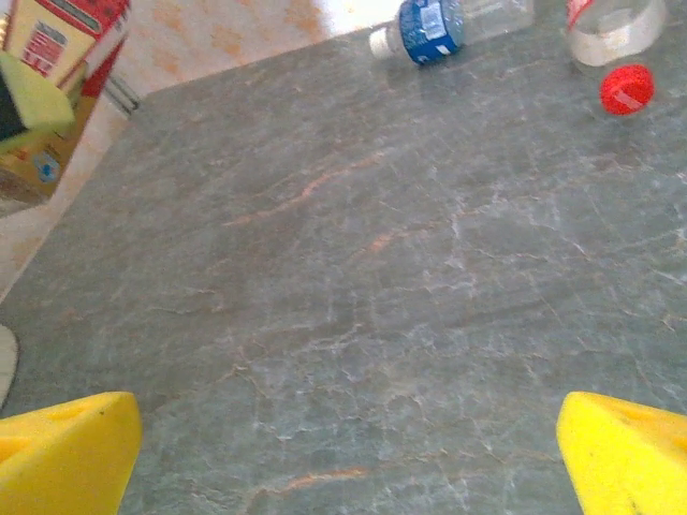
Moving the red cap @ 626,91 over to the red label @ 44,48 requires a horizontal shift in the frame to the left.
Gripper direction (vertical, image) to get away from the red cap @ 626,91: down.
